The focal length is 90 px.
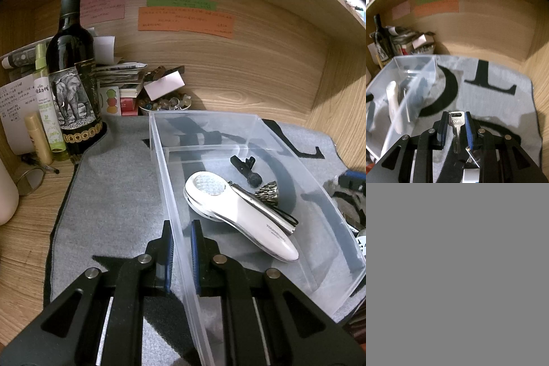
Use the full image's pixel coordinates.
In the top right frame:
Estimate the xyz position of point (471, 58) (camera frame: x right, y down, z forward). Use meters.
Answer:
(0.056, -0.134, 0.337)

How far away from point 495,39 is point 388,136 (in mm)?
423

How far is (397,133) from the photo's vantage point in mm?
103

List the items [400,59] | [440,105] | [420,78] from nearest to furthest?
[420,78] < [440,105] < [400,59]

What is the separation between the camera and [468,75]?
27.4 cm

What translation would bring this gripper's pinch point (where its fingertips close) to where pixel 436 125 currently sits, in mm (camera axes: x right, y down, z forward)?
(-22, -1, -37)

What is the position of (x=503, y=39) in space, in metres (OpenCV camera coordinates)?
(0.187, -0.210, 0.270)

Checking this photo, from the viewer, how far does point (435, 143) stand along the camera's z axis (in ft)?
0.218

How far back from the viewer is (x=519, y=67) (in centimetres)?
32.6

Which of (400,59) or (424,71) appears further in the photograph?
(400,59)

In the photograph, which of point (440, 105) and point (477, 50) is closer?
point (440, 105)

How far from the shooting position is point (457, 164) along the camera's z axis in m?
0.118

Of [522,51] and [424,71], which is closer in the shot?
[424,71]

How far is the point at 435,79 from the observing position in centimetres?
26.1

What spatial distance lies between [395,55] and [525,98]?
54.9 cm

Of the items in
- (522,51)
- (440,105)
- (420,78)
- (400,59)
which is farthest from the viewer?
(522,51)

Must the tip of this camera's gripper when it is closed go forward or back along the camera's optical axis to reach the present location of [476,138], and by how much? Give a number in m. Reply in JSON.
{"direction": "back", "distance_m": 0.059}

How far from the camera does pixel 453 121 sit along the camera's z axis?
4.66 inches

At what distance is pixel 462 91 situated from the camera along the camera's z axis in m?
0.234

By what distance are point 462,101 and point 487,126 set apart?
0.084 meters

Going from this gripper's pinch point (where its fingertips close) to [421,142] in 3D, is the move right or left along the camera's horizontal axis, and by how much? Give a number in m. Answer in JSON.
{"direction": "left", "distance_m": 0.029}

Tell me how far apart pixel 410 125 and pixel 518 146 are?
0.605 ft

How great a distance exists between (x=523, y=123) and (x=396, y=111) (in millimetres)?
310

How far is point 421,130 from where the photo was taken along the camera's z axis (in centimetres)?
16.1

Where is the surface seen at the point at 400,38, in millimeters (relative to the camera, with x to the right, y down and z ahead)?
(-238, -224, 257)

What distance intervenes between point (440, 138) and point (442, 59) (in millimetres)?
315

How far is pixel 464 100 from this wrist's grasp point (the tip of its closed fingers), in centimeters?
9.1
